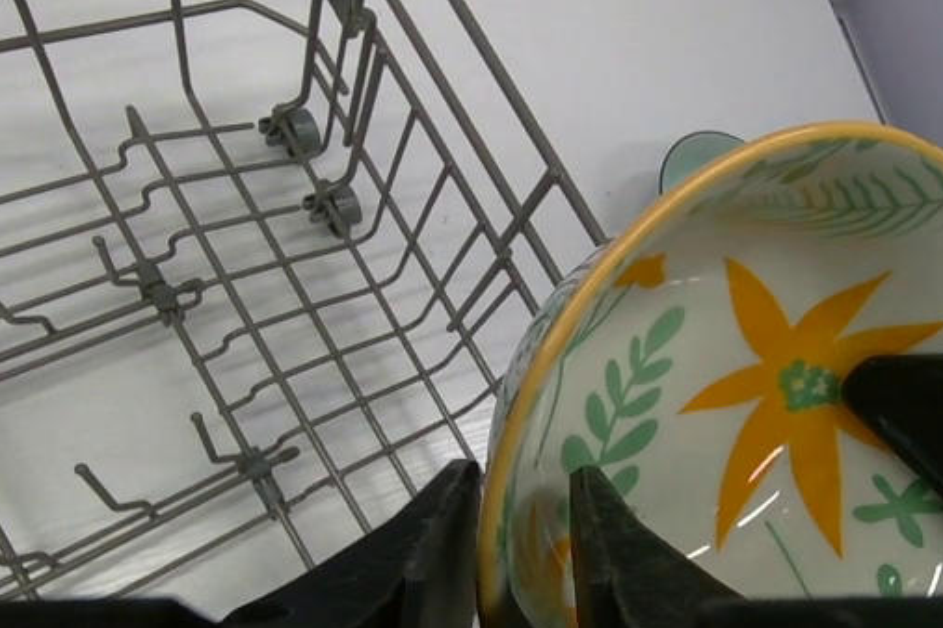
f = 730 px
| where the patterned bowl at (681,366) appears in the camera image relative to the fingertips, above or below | Above |
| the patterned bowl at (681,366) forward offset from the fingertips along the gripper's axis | 2 centimetres |
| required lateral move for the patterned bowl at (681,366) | Right |
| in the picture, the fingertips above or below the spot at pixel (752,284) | Below |
